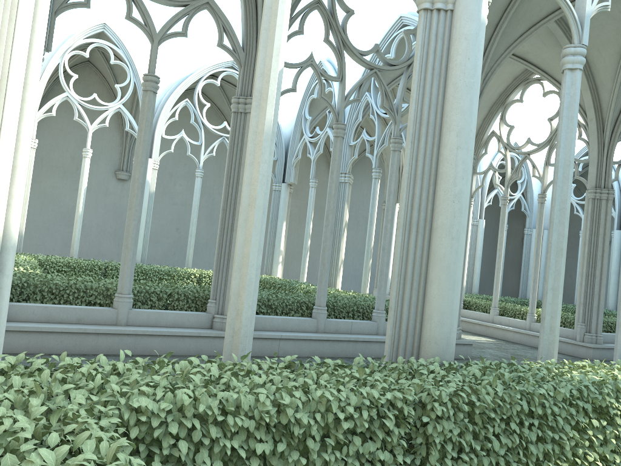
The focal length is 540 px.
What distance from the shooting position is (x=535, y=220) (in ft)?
81.0

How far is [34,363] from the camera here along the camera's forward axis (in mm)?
2727

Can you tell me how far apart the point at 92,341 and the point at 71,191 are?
13.3 metres

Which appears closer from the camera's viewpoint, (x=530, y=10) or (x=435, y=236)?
(x=435, y=236)

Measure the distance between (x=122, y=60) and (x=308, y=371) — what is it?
15.9 m

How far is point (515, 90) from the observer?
15.9 metres

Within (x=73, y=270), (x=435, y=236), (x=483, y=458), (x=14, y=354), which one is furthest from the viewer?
(x=73, y=270)

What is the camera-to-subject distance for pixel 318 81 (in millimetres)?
9467

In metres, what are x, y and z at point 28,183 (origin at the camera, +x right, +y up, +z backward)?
(-7.72, 1.35, -14.71)

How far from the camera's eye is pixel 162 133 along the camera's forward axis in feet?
54.0

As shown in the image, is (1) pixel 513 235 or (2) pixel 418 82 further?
(1) pixel 513 235

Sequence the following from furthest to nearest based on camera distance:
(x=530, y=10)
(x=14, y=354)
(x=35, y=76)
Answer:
(x=530, y=10) > (x=14, y=354) > (x=35, y=76)

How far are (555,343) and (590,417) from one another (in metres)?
1.33

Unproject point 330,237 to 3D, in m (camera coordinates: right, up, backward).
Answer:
(0.35, -0.08, -9.44)

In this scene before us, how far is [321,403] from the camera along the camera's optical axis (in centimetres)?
288

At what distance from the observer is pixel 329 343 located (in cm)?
910

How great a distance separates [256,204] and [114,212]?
57.1 feet

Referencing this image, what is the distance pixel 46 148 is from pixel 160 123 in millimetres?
5202

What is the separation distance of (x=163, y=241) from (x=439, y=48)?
1754cm

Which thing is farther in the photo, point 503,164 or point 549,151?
point 503,164

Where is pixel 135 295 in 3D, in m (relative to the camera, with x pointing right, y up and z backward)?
(-2.70, -0.96, -8.30)

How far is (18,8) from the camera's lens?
9.91 ft

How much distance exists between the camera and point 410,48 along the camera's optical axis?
1037 cm
